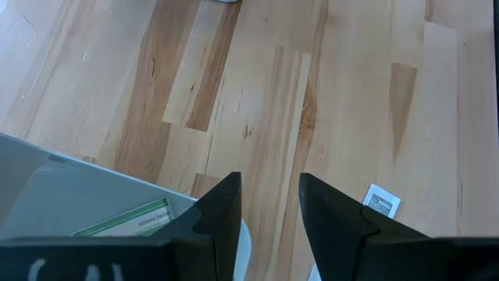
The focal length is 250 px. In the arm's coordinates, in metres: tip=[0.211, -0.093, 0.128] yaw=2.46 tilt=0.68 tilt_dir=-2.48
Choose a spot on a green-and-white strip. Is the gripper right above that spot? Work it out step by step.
Green-and-white strip: pixel (128, 222)
Going straight down, the gripper lands at: (238, 205)
Offset right in the image ≈ -0.093 m
Offset up in the image ≈ -0.015 m
Image right, in the arm's axes = (cos(yaw), sin(yaw)) = (cos(2.46), sin(2.46)) = (-0.777, 0.630)
Image up, in the arm's axes = (-sin(yaw), cos(yaw)) = (-0.630, -0.777)
Move = offset right × image right + offset up × image up = -0.093 × (-0.777, 0.630) + (-0.015) × (-0.630, -0.777) = (0.082, -0.047) m
Target = tip + move = (0.211, -0.093) + (0.082, -0.047) = (0.293, -0.140) m
Length of the move = √(0.082² + (-0.047)²) = 0.095 m
Lined up (within 0.02 m)? 0.095 ≥ 0.02, so no
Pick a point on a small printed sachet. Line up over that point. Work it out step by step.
Small printed sachet: pixel (380, 204)
Going straight down, the gripper lands at: (238, 205)
Offset right in the image ≈ 0.138 m
Offset up in the image ≈ 0.001 m
Image right, in the arm's axes = (cos(yaw), sin(yaw)) = (cos(2.46), sin(2.46)) = (-0.777, 0.630)
Image up, in the arm's axes = (-sin(yaw), cos(yaw)) = (-0.630, -0.777)
Move = offset right × image right + offset up × image up = 0.138 × (-0.777, 0.630) + 0.001 × (-0.630, -0.777) = (-0.108, 0.086) m
Target = tip + move = (0.211, -0.093) + (-0.108, 0.086) = (0.103, -0.007) m
Length of the move = √((-0.108)² + 0.086²) = 0.138 m
Lined up already (within 0.02 m)? 0.138 ≥ 0.02, so no
